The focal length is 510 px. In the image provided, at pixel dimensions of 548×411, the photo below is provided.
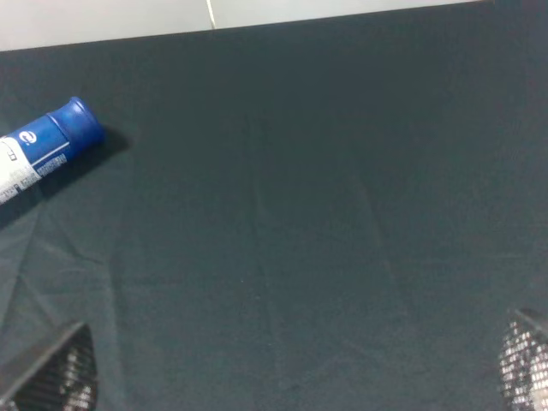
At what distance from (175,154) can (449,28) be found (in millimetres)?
378

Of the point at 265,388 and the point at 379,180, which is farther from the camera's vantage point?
the point at 379,180

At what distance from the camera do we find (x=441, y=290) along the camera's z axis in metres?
0.397

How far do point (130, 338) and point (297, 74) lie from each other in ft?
1.175

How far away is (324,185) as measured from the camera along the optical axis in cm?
47.8

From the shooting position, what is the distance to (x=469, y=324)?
0.378 m

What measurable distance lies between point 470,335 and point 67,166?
0.397 meters

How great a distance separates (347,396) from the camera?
1.149 ft

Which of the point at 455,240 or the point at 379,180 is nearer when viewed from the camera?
the point at 455,240

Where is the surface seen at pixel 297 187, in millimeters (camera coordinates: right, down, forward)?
(24, -20, 479)

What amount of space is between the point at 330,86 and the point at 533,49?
0.240m

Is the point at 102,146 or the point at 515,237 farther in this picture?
the point at 102,146

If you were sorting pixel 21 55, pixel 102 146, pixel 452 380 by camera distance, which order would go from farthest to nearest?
pixel 21 55 > pixel 102 146 > pixel 452 380

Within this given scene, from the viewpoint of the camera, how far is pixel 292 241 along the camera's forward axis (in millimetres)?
437

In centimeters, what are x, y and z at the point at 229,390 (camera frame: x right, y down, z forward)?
(-2.9, 12.5, 35.7)

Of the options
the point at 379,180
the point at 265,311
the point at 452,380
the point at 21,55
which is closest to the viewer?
the point at 452,380

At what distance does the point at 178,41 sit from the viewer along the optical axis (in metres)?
0.662

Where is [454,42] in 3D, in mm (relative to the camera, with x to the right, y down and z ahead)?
(218, -198, 621)

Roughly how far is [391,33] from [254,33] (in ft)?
0.563

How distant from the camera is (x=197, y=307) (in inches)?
15.73

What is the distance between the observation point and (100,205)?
478 millimetres

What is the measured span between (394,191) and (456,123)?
0.383 feet

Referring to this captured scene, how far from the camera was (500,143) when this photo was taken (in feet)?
1.637
